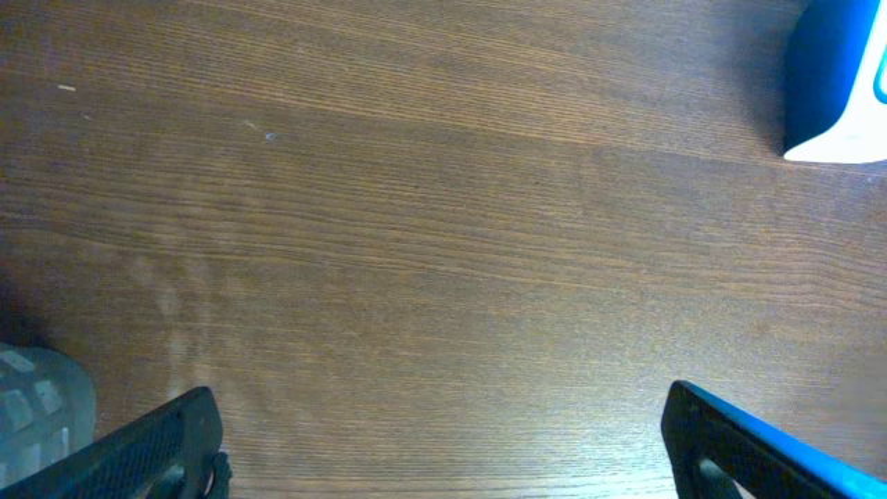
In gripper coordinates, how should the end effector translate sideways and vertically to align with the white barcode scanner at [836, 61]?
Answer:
26.4 cm to the right, then 5.4 cm up
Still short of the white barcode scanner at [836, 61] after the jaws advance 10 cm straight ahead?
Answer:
yes
